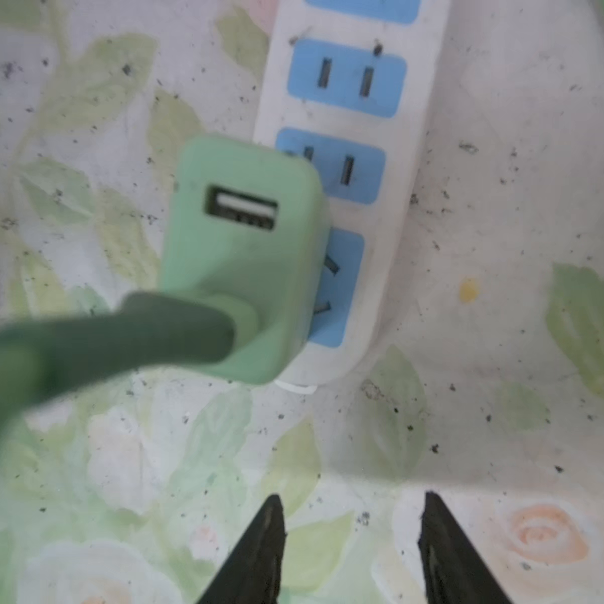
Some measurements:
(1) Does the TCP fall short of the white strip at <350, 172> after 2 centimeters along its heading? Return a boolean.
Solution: true
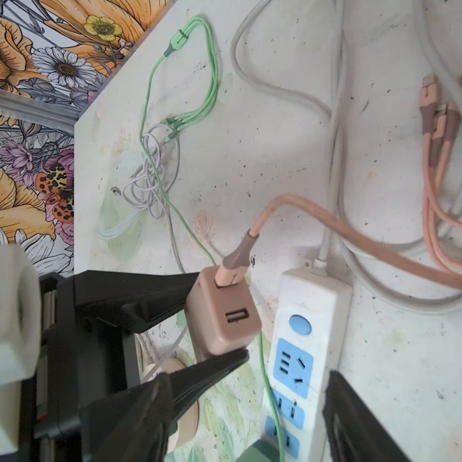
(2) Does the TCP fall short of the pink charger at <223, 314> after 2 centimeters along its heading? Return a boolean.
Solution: true
